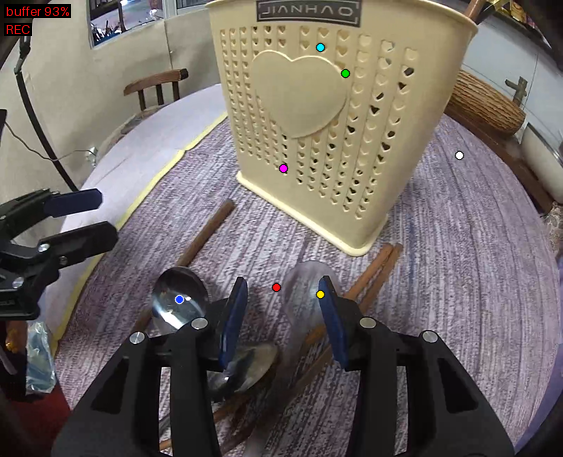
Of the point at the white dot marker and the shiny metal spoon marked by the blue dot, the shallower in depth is the shiny metal spoon marked by the blue dot.
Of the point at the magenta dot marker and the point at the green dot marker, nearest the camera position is the point at the green dot marker.
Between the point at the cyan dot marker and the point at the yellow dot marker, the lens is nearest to the point at the cyan dot marker.
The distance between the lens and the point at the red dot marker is 13.5 cm.
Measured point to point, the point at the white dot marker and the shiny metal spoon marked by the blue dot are 40.3 cm apart.
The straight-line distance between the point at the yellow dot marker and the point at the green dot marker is 11.0 cm.
